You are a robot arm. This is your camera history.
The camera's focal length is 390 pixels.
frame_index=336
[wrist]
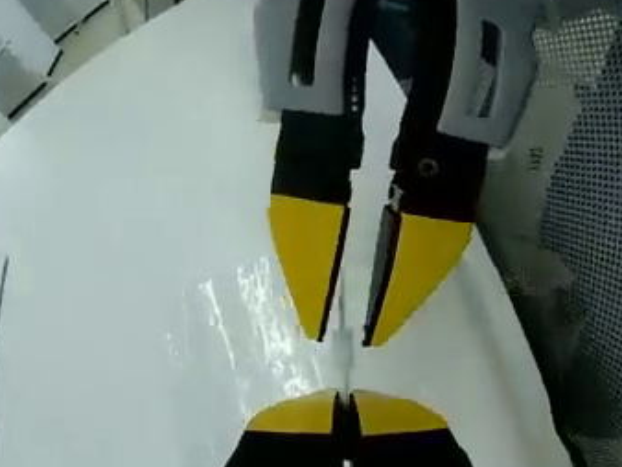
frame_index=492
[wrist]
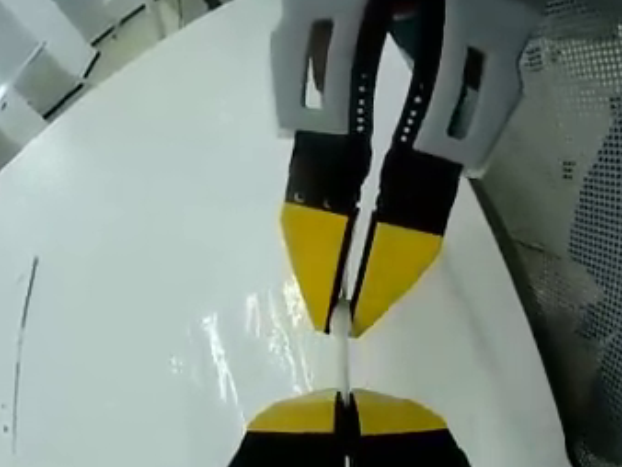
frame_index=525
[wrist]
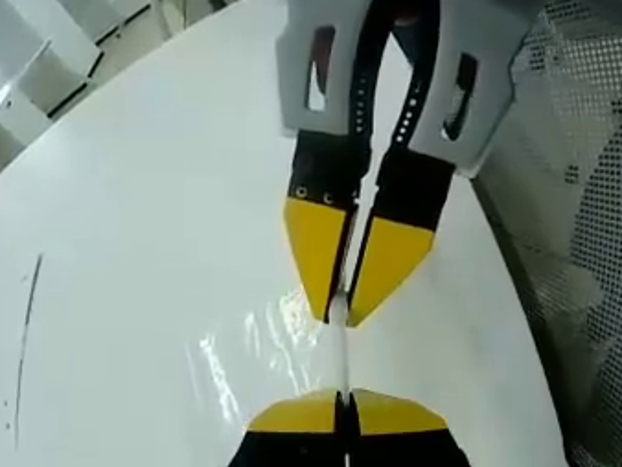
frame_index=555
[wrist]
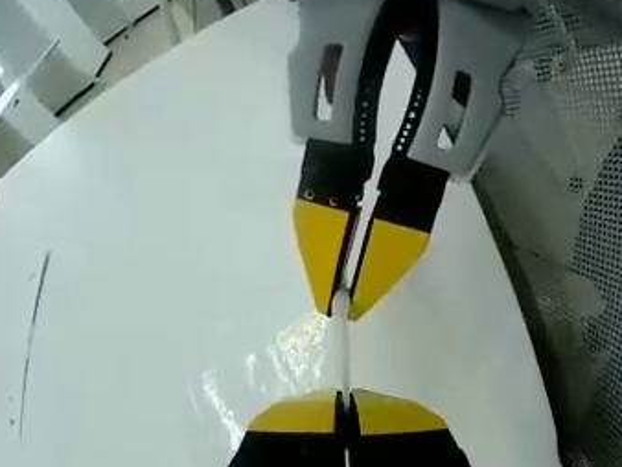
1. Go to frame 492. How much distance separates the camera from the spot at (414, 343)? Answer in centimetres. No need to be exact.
23 centimetres.
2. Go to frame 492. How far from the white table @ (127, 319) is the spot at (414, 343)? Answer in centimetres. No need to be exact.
27 centimetres.
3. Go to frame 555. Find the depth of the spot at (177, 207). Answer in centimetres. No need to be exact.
42 centimetres.
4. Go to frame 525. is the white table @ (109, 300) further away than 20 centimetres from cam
Yes.
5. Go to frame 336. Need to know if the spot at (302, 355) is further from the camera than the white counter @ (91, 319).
No.
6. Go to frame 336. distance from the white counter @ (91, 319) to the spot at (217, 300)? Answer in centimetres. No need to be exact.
16 centimetres.
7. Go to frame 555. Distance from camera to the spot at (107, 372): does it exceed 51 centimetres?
No.
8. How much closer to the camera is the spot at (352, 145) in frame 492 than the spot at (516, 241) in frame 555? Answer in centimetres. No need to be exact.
14 centimetres.
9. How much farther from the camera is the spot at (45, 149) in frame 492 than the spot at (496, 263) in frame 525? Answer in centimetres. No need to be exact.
51 centimetres.
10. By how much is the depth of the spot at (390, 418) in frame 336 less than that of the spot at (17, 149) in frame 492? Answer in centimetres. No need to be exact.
245 centimetres.
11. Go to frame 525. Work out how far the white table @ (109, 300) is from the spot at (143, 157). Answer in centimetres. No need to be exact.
21 centimetres.
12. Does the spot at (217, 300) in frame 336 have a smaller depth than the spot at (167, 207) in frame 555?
Yes.
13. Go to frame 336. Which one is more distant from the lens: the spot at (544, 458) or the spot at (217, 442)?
The spot at (217, 442).
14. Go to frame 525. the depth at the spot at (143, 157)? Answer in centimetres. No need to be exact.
49 centimetres.
